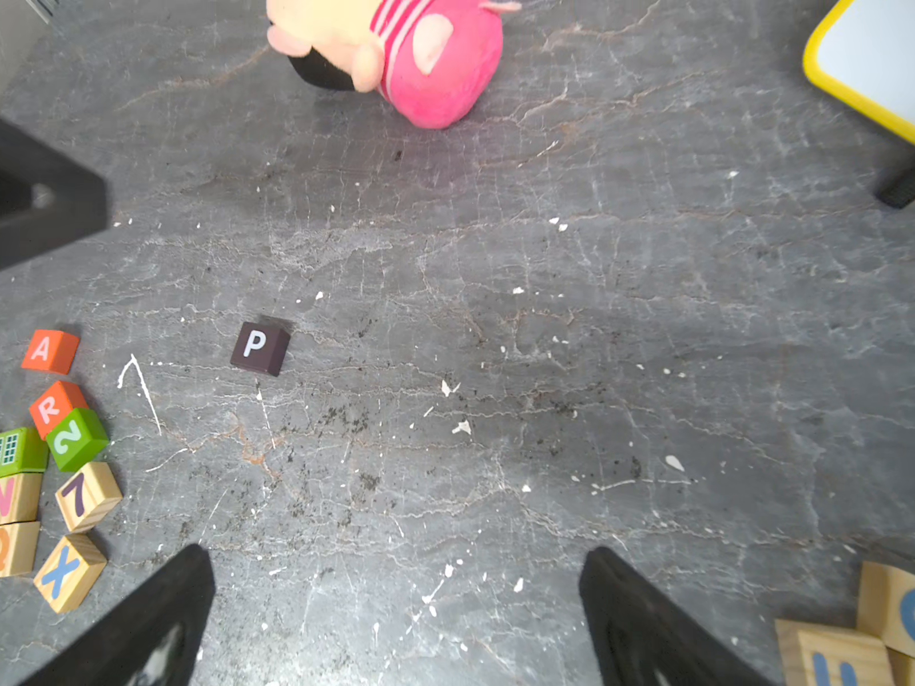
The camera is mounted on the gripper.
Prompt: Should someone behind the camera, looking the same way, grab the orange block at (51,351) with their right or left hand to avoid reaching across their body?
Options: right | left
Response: left

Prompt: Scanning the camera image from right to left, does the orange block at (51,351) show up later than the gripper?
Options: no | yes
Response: yes

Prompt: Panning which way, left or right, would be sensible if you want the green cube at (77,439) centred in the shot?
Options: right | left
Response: left

